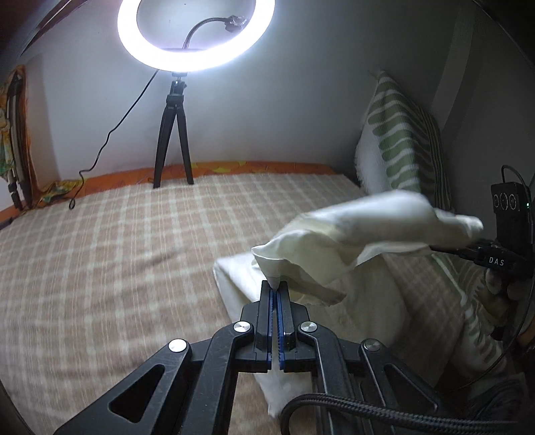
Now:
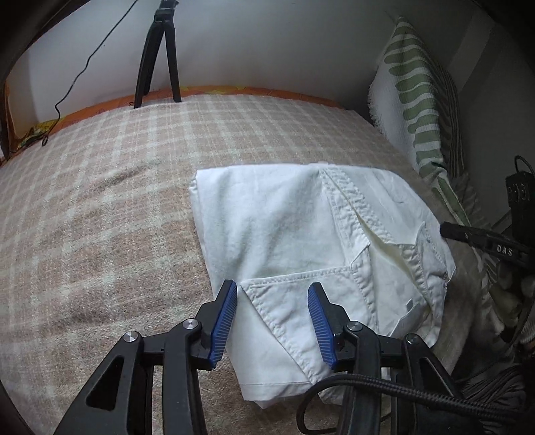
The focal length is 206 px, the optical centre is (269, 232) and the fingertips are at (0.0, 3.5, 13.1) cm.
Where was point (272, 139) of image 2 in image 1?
[271, 223]
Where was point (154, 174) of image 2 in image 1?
[184, 260]
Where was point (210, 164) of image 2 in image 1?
[225, 251]
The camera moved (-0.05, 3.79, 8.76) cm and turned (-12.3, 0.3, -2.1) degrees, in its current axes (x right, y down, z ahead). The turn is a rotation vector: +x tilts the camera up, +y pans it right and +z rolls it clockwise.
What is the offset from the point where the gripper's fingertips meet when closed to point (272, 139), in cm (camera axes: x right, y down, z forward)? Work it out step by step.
In image 1: (271, 223)
Lens distortion: too large to triangulate
Depth by eye ≈ 26.5 cm
Right of the camera ≈ 0.3 cm
Down from the camera ≈ -12.9 cm
From the fingertips = (right, down, depth) - fingertips = (0.3, -12.9, 26.5) - (0.0, 3.5, 13.1) = (0.3, -16.4, 13.4) cm
Between the fingers? no
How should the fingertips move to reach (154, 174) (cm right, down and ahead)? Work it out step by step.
In image 1: (184, 260)
Lens distortion: too large to triangulate
Depth by eye ≈ 19.1 cm
Right of the camera ≈ -12.4 cm
Down from the camera ≈ -6.2 cm
From the fingertips = (right, down, depth) - fingertips = (-12.4, -6.2, 19.1) - (0.0, 3.5, 13.1) = (-12.4, -9.7, 6.0) cm
Between the fingers? no
